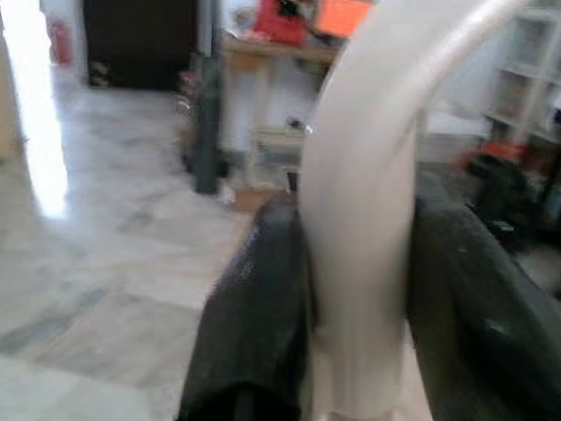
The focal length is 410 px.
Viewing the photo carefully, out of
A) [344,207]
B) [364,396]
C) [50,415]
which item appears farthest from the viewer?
[50,415]

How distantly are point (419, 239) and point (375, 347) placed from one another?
30mm

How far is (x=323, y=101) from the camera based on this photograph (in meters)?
0.071

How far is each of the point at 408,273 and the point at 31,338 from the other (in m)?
1.202

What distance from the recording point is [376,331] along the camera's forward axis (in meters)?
0.085

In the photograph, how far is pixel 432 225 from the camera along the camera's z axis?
0.068 meters

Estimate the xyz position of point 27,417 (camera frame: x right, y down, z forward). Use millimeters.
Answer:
(-525, 431, 881)

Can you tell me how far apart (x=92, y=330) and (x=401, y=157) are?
119.0 cm

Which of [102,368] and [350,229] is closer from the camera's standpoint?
[350,229]

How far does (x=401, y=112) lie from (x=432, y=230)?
0.79 inches

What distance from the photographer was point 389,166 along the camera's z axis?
2.62 inches

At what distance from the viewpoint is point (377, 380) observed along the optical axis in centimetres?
9.5

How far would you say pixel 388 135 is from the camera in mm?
65

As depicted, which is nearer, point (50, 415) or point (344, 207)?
point (344, 207)

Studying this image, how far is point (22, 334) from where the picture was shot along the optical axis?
1.051m

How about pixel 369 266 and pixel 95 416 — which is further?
pixel 95 416

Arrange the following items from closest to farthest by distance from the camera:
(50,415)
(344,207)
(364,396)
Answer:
(344,207)
(364,396)
(50,415)

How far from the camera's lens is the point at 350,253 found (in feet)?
0.239

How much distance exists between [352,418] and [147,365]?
3.366 ft

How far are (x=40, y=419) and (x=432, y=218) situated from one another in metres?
1.059

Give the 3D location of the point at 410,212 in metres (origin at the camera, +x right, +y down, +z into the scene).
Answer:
(0.023, 0.000, 0.072)

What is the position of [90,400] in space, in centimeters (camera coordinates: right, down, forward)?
(-41.6, 41.6, 92.3)

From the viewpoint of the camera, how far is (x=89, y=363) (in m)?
1.001
